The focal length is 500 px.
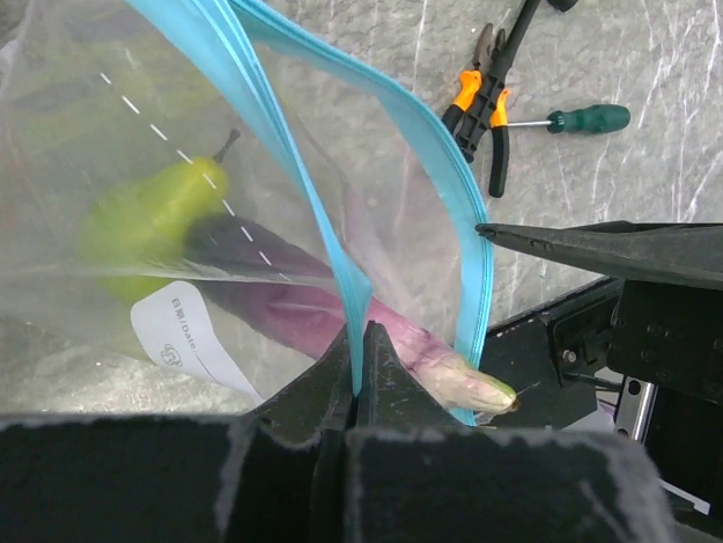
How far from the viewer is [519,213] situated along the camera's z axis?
44.6 centimetres

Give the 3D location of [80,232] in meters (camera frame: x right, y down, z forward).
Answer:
(-0.168, -0.024, 0.306)

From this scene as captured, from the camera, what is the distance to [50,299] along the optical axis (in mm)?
303

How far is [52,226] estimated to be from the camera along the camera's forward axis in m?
0.301

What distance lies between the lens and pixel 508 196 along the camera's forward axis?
43.8 cm

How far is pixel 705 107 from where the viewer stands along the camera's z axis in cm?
55.1

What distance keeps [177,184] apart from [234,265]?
0.195 feet

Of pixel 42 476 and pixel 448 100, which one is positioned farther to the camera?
pixel 448 100

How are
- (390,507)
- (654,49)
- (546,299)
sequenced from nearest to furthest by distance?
(390,507) < (546,299) < (654,49)

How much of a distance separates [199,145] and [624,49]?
428 millimetres

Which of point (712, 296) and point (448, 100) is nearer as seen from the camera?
point (712, 296)

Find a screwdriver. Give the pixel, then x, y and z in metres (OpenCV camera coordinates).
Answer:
[582, 119], at (0.202, -0.138, 0.444)

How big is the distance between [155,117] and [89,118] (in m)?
0.036

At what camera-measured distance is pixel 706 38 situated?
54.2cm

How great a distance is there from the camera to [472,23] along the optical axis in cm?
40.8

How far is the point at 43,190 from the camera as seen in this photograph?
298 mm

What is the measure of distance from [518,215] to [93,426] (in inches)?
17.54

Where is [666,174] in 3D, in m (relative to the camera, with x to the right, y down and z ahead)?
(0.338, -0.108, 0.531)
